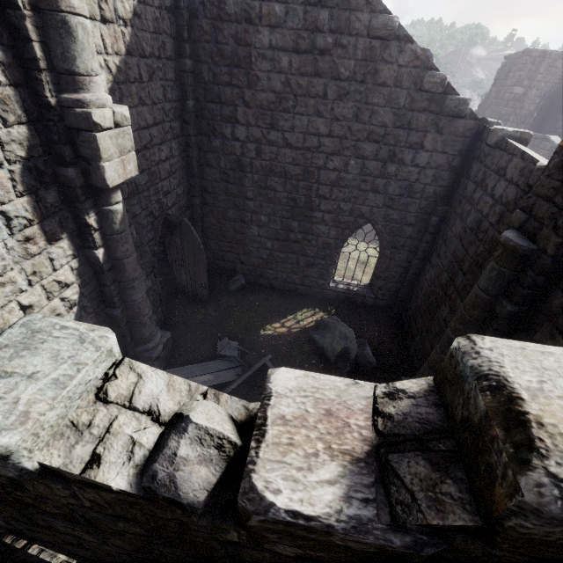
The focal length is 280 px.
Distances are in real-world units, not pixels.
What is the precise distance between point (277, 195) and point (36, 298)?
7.29 m

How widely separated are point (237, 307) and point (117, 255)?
17.6 ft

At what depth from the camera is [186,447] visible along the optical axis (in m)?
1.58

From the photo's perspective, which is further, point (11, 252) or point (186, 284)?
point (186, 284)

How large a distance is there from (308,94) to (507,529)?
31.1 ft

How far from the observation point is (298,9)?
23.6ft

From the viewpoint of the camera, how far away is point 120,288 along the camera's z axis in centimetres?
676

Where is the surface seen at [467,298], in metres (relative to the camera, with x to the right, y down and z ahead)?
(4.00, 0.37, 6.05)

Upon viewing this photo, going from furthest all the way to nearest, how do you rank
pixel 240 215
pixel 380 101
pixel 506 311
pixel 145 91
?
1. pixel 240 215
2. pixel 380 101
3. pixel 145 91
4. pixel 506 311

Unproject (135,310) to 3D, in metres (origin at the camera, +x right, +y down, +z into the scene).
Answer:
(-3.76, 0.76, 7.23)

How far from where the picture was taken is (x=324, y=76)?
25.7 ft

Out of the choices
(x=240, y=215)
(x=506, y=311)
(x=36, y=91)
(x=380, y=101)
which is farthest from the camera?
(x=240, y=215)

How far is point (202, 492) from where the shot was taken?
1490 mm

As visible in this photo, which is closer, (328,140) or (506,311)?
(506,311)

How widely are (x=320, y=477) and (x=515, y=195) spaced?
7.28 meters

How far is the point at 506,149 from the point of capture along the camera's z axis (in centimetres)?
670

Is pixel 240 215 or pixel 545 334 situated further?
pixel 240 215

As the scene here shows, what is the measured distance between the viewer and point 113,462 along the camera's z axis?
64.2 inches

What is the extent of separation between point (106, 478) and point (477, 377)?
202 cm

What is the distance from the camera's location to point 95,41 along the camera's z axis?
5.28 m

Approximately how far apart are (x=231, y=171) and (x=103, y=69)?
4.54 metres

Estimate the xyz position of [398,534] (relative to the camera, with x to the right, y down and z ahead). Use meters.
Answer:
(0.53, 1.14, 1.27)

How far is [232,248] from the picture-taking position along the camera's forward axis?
1153 centimetres
